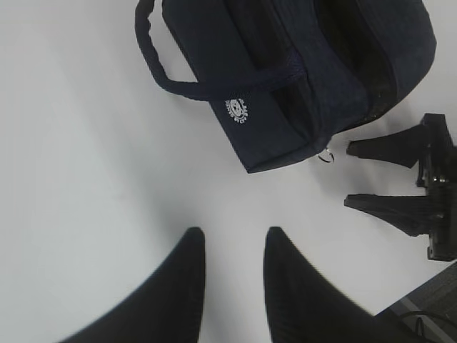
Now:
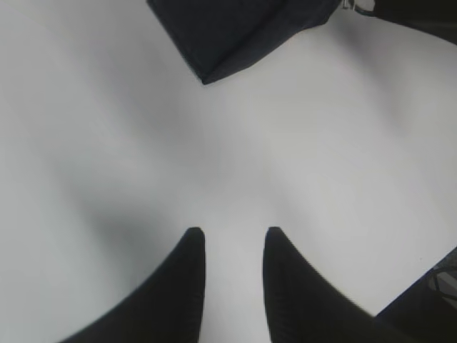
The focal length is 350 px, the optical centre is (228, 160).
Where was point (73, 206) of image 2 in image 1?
[161, 241]
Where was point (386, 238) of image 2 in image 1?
[357, 284]
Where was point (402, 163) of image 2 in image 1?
[370, 234]
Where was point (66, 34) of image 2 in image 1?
[168, 140]
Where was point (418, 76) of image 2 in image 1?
[384, 176]
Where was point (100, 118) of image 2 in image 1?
[182, 189]
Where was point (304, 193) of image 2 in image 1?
[302, 247]
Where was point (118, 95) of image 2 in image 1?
[193, 177]
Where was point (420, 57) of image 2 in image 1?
[386, 164]
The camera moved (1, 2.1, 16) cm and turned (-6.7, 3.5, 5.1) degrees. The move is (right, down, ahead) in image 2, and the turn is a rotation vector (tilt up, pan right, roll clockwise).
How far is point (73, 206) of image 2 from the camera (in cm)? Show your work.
In image 1: (161, 241)
Lens distortion: small
Corrected for the turn = (161, 241) rotated by (6.7, -3.5, -5.1) degrees = (146, 206)
Disparity in x = 146 - 73 = 73 px
Pixels from centre = 146 - 228 = -82 px
Depth = (focal length · move right - pixels from centre · move ahead) / disparity = (350 · 1 - (-82) · 16) / 73 = (350 - (-1312)) / 73 = 1662 / 73 = 22.8 cm
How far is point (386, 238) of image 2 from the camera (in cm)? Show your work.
In image 1: (357, 284)
Lens distortion: small
Corrected for the turn = (357, 284) rotated by (6.7, -3.5, -5.1) degrees = (338, 227)
Disparity in x = 338 - 386 = -48 px
Pixels from centre = 338 - 228 = 110 px
Depth = (focal length · move right - pixels from centre · move ahead) / disparity = (350 · 1 - 110 · 16) / (-48) = (350 - 1760) / (-48) = -1410 / (-48) = 29.4 cm
